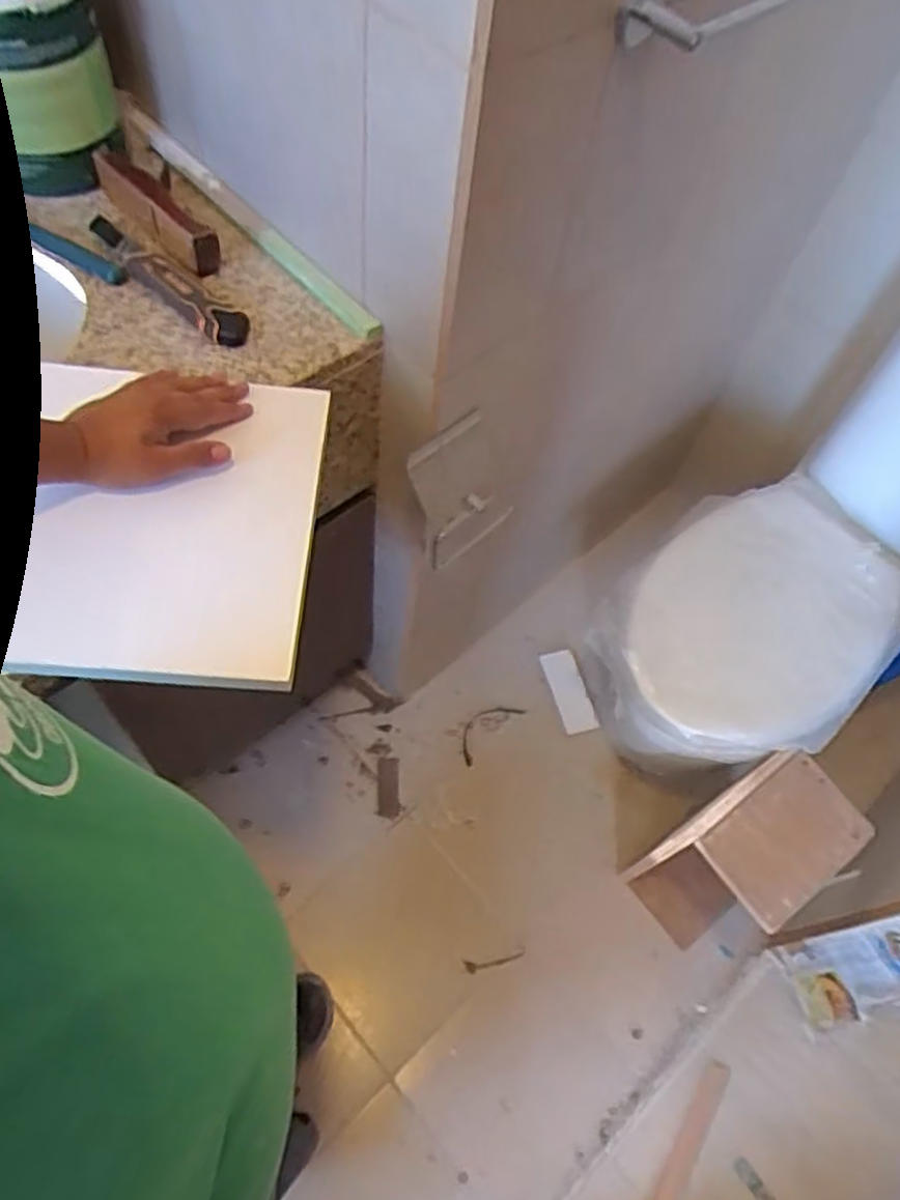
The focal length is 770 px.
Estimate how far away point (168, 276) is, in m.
0.82
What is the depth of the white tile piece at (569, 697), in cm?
159.4
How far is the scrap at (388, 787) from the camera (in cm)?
148.3
